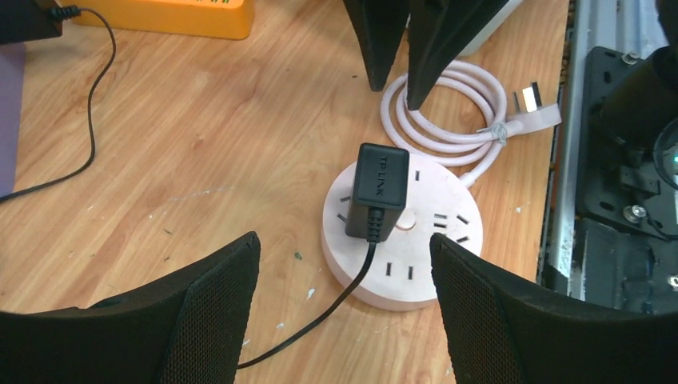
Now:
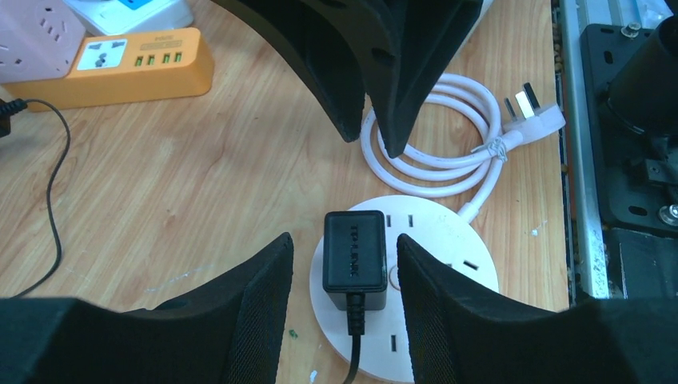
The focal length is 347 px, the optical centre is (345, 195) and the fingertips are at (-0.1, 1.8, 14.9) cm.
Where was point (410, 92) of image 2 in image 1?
[443, 47]
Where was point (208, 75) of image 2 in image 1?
[248, 23]
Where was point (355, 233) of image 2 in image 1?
[383, 163]
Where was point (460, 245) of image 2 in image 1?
[457, 202]
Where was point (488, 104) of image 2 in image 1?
[497, 95]
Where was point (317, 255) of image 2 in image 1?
[333, 189]
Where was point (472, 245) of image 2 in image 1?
[466, 204]
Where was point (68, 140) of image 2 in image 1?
[113, 55]
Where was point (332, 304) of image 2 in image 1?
[342, 229]
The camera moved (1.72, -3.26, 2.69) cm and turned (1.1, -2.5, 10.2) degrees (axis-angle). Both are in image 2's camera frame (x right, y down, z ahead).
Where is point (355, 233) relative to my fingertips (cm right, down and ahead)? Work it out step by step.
Match in image 1: (383, 163)
Lens distortion: small
Corrected for the turn = (383, 163) rotated by (-1.1, 2.5, -10.2) degrees = (393, 162)
Parallax in y = 162 - 233 = -71 px
Pixels from centre = 162 - 195 = -33 px
Depth = (focal length * move down - pixels from centre * move ahead) / parallax = (347 * (-3.26) - (-33) * 2.69) / (-71) = (-1131.22 - (-88.77)) / (-71) = -1042.45 / (-71) = 14.7 cm
Right of the camera = (x - centre x) * depth / focal length = (355 - 345) * 14.7 / 347 = 0.4 cm
Down from the camera = (y - centre y) * depth / focal length = (233 - 195) * 14.7 / 347 = 1.6 cm
Offset = (right, down, depth) - fingertips = (0.4, 1.6, 14.7) - (-0.1, 1.8, 14.9) = (0.5, -0.2, -0.2) cm
Between the fingers? yes
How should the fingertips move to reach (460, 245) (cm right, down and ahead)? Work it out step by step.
Match in image 1: (457, 202)
Lens distortion: small
Corrected for the turn = (457, 202) rotated by (-1.1, 2.5, -10.2) degrees = (474, 187)
Parallax in y = 187 - 245 = -58 px
Pixels from centre = 187 - 195 = -8 px
Depth = (focal length * move down - pixels from centre * move ahead) / parallax = (347 * (-3.26) - (-8) * 2.69) / (-58) = (-1131.22 - (-21.52)) / (-58) = -1109.7 / (-58) = 19.1 cm
Right of the camera = (x - centre x) * depth / focal length = (460 - 345) * 19.1 / 347 = 6.3 cm
Down from the camera = (y - centre y) * depth / focal length = (245 - 195) * 19.1 / 347 = 2.8 cm
Offset = (right, down, depth) - fingertips = (6.3, 2.8, 19.1) - (-0.1, 1.8, 14.9) = (6.4, 1.0, 4.2) cm
Between the fingers? no
